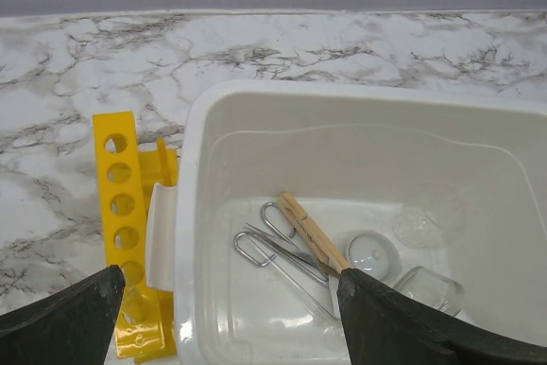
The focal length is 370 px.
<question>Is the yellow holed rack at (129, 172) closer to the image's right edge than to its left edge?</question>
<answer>No.</answer>
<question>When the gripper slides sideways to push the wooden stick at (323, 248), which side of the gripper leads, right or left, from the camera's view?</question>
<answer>Right.</answer>
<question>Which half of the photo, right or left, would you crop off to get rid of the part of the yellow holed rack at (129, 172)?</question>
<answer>Left.</answer>
